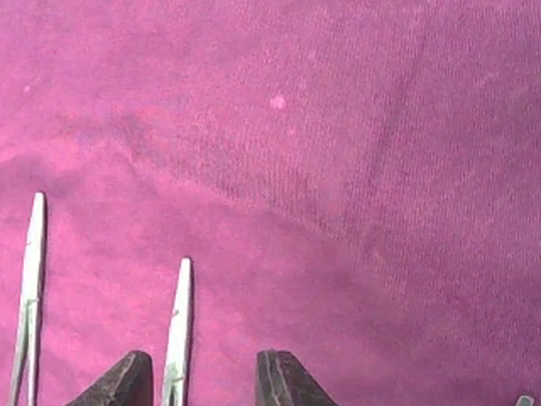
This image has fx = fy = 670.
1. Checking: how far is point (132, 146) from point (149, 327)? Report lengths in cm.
6.3 centimetres
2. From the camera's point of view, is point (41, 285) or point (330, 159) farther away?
Point (41, 285)
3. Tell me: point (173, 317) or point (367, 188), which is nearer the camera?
Point (367, 188)
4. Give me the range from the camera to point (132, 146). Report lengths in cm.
22.3 centimetres
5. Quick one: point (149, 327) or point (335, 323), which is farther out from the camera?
Point (149, 327)
